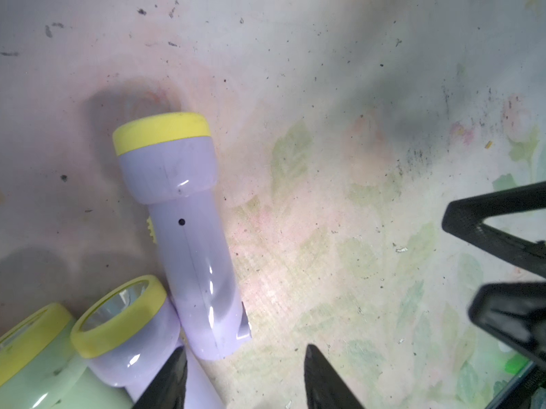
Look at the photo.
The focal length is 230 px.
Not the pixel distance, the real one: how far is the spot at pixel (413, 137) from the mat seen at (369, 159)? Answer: 4.3cm
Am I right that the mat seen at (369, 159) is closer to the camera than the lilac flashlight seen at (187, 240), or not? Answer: no
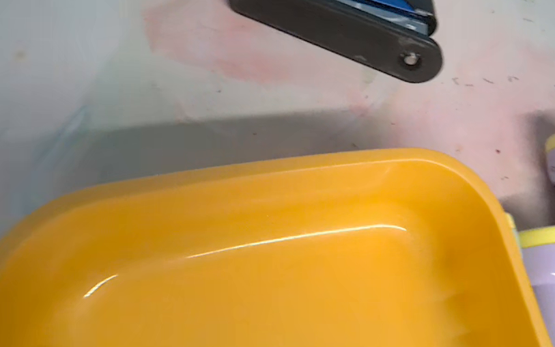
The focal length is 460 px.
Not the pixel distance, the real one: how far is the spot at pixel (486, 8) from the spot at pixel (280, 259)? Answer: 27.5cm
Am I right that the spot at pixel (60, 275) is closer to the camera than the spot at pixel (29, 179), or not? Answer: yes
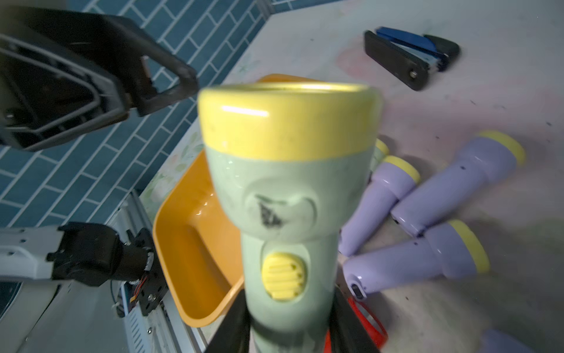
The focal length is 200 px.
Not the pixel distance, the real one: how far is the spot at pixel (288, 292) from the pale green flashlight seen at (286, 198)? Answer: 3.3cm
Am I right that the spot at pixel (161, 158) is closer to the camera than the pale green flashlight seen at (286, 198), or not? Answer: no
